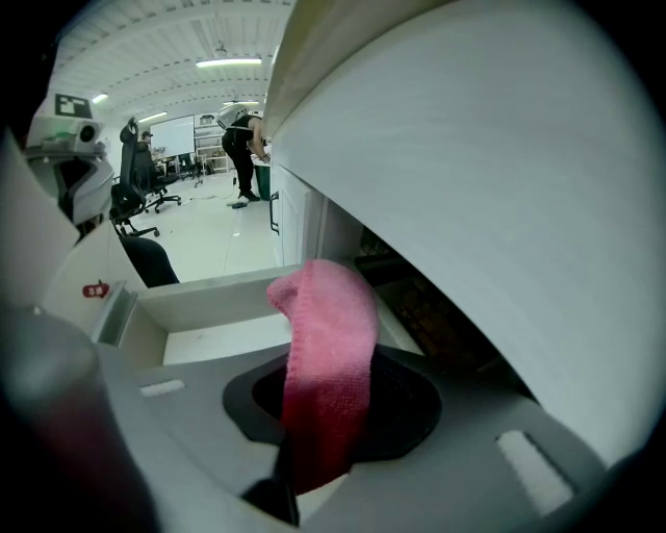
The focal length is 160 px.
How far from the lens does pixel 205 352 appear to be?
121 mm

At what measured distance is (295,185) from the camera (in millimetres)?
187

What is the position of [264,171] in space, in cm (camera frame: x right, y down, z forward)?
(-98.2, -130.9, 189.9)

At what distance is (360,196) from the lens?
0.068 meters

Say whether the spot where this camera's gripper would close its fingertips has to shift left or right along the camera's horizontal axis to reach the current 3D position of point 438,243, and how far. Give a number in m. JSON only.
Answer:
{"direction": "right", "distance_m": 0.036}

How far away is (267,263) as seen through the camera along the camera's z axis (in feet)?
4.064

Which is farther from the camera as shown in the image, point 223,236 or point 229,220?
point 229,220

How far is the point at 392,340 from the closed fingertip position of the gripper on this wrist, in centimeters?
5.3

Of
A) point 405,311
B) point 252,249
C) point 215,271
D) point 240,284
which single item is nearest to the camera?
point 240,284

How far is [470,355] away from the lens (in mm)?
392

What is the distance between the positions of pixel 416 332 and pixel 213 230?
2024mm

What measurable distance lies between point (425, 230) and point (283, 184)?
0.316 m

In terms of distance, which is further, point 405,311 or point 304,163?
point 405,311

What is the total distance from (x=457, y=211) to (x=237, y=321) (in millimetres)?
199

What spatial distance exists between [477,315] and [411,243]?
0.029m

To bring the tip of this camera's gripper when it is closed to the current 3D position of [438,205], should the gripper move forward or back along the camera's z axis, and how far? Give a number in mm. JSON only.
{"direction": "back", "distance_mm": 71}

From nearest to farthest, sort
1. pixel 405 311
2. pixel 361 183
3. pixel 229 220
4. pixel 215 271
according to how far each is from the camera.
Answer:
pixel 361 183
pixel 405 311
pixel 215 271
pixel 229 220

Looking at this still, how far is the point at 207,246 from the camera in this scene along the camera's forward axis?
127.2 cm

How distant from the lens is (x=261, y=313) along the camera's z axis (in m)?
0.161

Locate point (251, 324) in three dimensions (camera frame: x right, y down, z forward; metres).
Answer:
(-0.093, 0.066, 0.156)

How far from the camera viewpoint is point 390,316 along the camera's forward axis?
12.5 centimetres

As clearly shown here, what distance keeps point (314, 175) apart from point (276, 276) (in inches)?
3.70

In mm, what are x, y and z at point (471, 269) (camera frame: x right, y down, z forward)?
(33, 1, 31)

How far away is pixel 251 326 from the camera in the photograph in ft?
0.506

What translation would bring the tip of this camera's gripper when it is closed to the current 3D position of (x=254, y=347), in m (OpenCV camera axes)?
(-0.075, 0.031, 0.032)

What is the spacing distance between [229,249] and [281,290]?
1.510 m

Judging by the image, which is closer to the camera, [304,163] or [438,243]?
[438,243]
